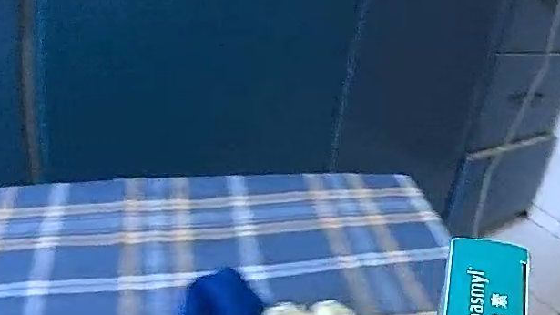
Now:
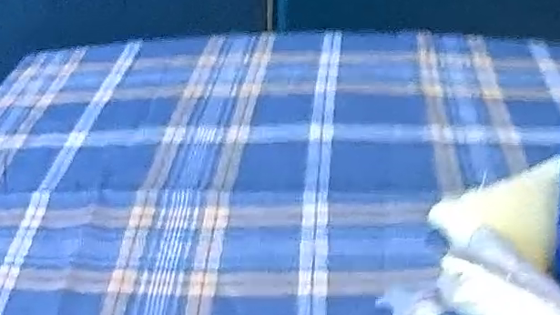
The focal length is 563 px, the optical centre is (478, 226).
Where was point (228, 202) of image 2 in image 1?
out of view
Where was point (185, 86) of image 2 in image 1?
out of view
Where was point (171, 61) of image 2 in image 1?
out of view
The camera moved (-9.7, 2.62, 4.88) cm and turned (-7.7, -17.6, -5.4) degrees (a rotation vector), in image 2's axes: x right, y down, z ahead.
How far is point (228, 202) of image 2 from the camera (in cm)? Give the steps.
Same point in image 1: out of view, so can't triangulate
Estimated depth ≈ 24.8 cm
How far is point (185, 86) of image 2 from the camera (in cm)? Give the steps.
Same point in image 1: out of view, so can't triangulate
Estimated depth ≈ 31.3 cm
